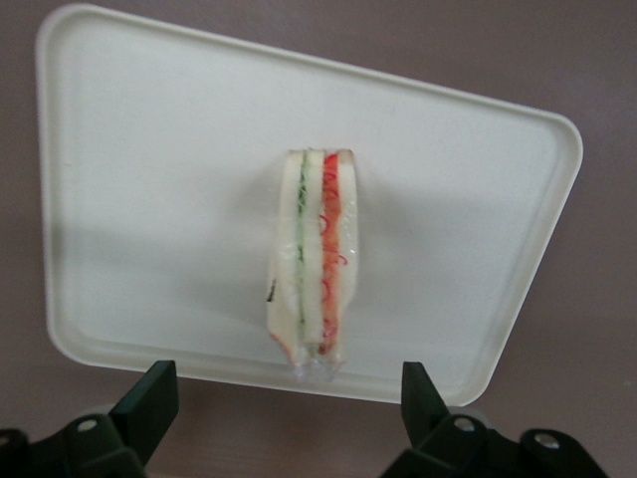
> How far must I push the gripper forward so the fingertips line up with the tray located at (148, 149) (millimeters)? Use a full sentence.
The gripper's remaining advance to be level with the tray located at (148, 149) is 127mm.
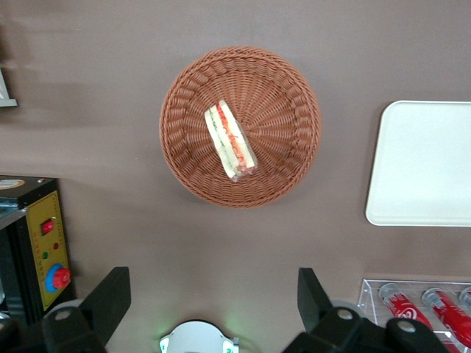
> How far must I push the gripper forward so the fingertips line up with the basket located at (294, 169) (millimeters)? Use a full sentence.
The gripper's remaining advance to be level with the basket located at (294, 169) is 394mm.
